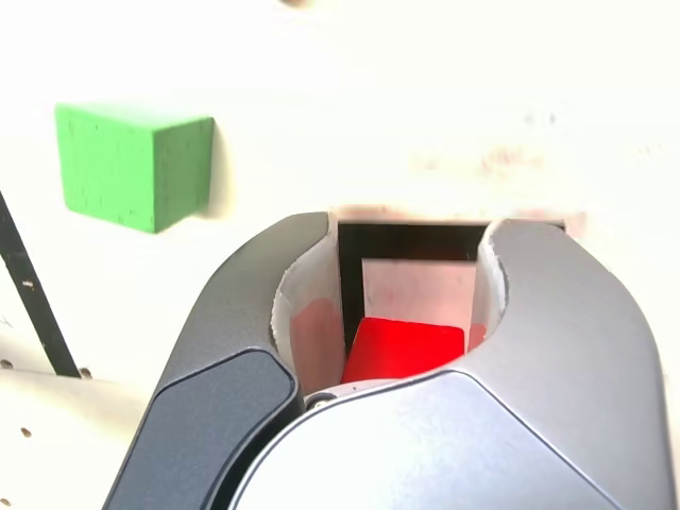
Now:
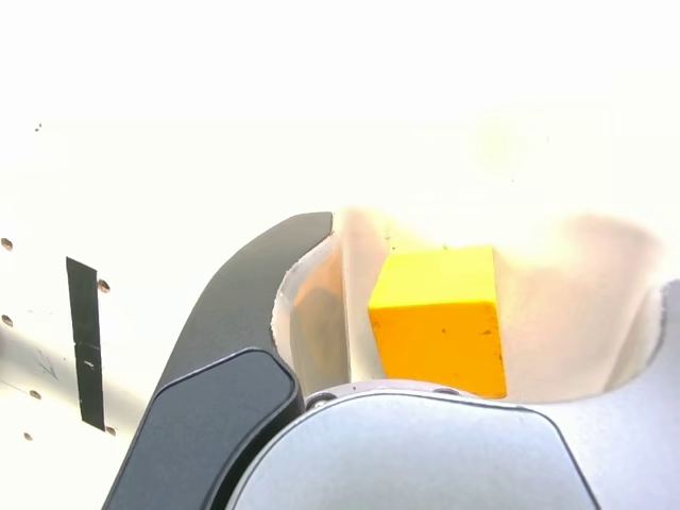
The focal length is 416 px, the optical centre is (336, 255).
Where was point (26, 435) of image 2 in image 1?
[23, 430]
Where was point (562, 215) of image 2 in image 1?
out of view
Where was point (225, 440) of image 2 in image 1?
on the gripper
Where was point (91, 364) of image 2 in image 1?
[30, 283]
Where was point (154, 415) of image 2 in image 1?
on the gripper
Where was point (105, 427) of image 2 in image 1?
[79, 369]
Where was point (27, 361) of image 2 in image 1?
out of view
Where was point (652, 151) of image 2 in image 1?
out of view
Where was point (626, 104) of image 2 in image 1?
out of view
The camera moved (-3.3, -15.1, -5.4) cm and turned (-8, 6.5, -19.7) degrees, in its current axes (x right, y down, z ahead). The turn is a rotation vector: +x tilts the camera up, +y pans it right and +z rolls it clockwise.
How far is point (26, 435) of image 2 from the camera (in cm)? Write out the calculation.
Same point in image 1: (23, 430)
Lens distortion: small
With the camera's turn undone = (23, 430) rotated by (8, -6.5, 19.7) degrees = (-81, 251)
Shift in y = 251 - 435 = -184 px
Pixels from centre = 251 - 255 = -4 px
Depth = (focal length · move down - pixels from centre · move ahead) / shift = (416 · (-15.1) - (-4) · (-5.4)) / (-184) = (-6281.6 - 21.6) / (-184) = -6303.2 / (-184) = 34.3 cm
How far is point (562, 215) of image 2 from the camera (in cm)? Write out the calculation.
Same point in image 1: out of view, so can't triangulate
Estimated depth ≈ 14.4 cm
